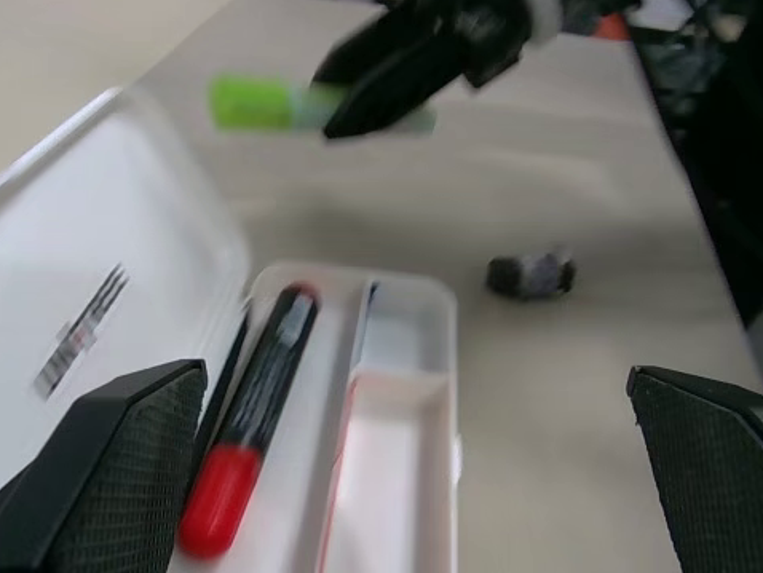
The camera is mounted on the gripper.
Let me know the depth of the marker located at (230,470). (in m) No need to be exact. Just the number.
0.19
